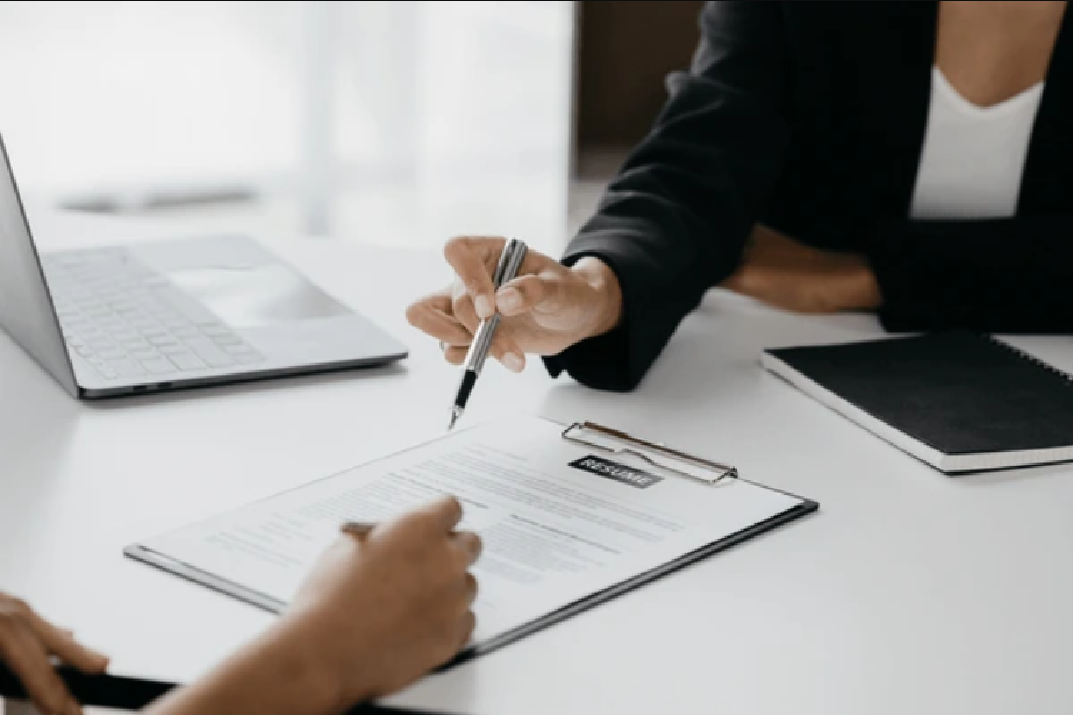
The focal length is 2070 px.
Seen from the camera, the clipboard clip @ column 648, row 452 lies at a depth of 117.2 cm.
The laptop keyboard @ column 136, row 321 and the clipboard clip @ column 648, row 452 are 38.4 cm apart.
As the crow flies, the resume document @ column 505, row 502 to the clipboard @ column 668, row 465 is 10.6 cm.
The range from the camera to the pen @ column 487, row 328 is 122.2 cm.
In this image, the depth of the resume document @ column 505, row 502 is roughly 110.3 cm.
